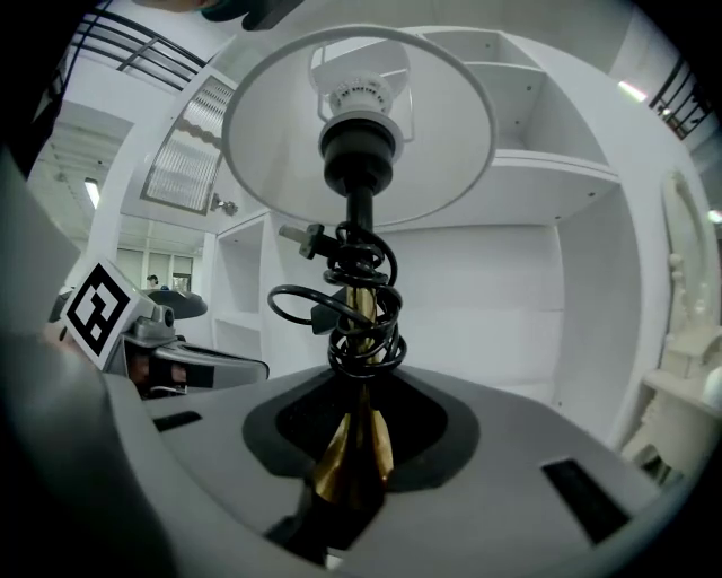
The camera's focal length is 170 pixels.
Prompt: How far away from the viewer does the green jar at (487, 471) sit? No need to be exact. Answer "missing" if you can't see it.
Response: missing

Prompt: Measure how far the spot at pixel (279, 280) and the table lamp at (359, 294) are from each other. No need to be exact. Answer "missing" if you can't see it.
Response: 0.32 m

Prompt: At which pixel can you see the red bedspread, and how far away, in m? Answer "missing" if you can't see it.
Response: missing

